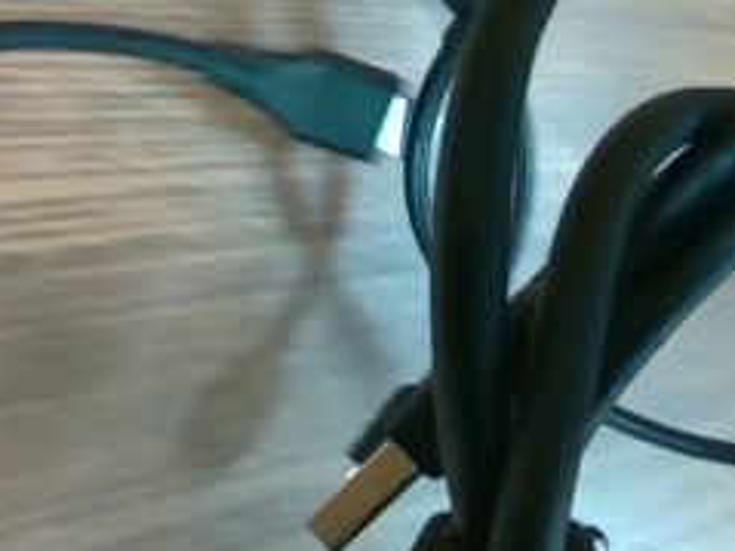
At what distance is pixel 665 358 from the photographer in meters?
0.323

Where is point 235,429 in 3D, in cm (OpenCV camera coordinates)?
(-3.0, 3.6, 24.3)

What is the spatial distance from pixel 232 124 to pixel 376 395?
0.080 metres

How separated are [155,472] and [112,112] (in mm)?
80

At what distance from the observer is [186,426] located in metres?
0.236

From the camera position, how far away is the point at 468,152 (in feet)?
0.283

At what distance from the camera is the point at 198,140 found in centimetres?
22.6

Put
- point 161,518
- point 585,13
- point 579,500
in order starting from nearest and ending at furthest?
point 161,518
point 585,13
point 579,500

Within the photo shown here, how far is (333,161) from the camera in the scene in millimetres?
244

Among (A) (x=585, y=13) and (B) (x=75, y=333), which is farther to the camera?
(A) (x=585, y=13)

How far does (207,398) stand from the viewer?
0.781ft

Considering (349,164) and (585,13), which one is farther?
(585,13)

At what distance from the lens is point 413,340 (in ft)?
0.875

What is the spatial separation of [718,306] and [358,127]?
16.2 centimetres

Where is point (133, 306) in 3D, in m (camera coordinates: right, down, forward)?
(-0.049, 0.006, 0.225)

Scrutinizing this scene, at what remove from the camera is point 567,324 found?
86 mm

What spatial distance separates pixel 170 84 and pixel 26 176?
1.38 inches

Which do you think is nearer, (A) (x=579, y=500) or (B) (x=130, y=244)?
(B) (x=130, y=244)

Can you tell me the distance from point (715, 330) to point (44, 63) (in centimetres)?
23.3

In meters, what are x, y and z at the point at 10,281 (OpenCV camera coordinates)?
(-0.070, 0.001, 0.211)

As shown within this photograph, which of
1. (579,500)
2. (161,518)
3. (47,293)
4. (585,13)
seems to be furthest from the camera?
(579,500)

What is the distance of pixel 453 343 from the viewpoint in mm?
89

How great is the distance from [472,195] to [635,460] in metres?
0.259
